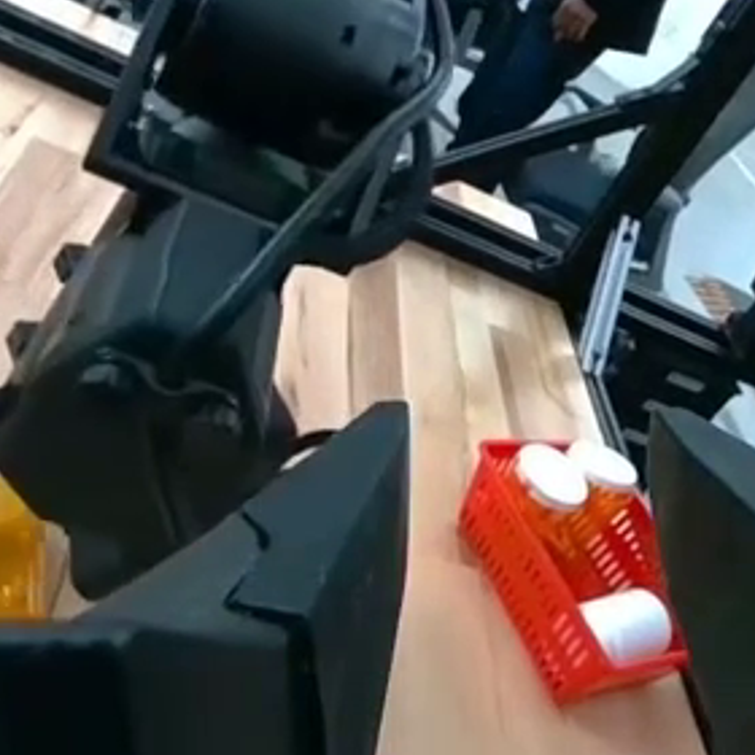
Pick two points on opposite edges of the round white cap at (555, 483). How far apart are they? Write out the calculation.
True size: about 4.6 cm
Opposite edges: (521, 448), (578, 506)
Size in pixels = sqrt((578 - 521)^2 + (506 - 448)^2) = 81 px
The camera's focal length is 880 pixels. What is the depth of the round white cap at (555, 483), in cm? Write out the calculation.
Distance = focal length * true size / size in pixels = 880 * 4.6 / 81 = 50.0 cm
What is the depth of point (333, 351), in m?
0.618
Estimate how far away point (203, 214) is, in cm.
23.3
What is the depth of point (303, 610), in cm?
5.9
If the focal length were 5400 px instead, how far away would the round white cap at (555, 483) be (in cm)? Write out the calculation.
Distance = focal length * true size / size in pixels = 5400 * 4.6 / 81 = 306.7 cm
